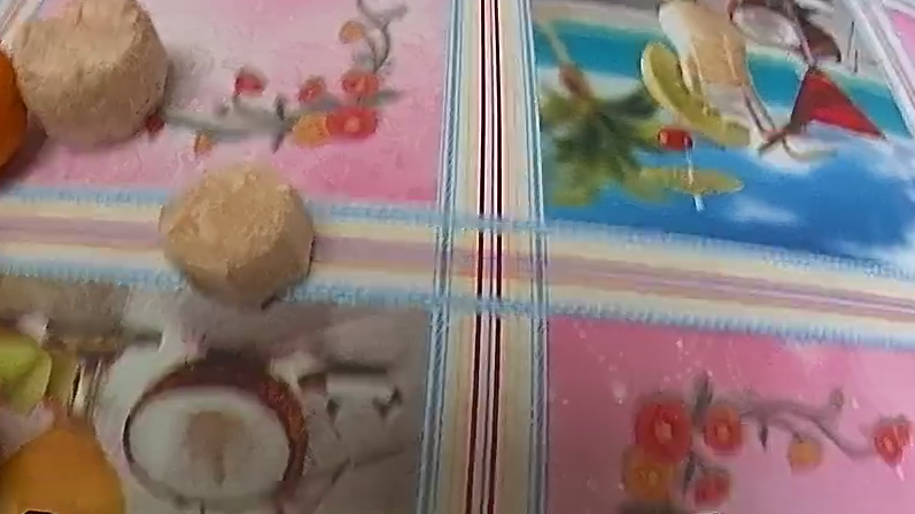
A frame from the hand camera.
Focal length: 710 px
Operator: Would you mind estimating how wide the pale chunk seen at <238, 233> is, in millimeters?
Robot: 25 mm
